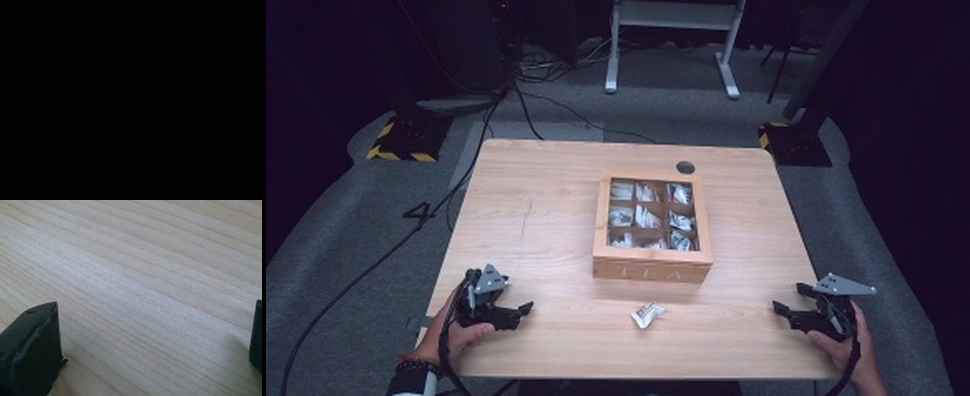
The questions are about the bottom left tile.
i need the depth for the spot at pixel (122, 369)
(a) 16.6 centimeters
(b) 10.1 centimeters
b
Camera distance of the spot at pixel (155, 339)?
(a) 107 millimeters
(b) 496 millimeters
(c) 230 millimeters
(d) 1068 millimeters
a
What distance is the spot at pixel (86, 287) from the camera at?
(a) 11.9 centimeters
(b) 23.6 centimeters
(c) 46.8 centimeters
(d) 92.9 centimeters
a
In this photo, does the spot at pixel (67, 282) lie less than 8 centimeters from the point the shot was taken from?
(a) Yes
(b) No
b
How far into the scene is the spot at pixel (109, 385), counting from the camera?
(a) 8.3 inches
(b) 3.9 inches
b
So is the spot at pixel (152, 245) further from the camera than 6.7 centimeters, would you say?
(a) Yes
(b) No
a
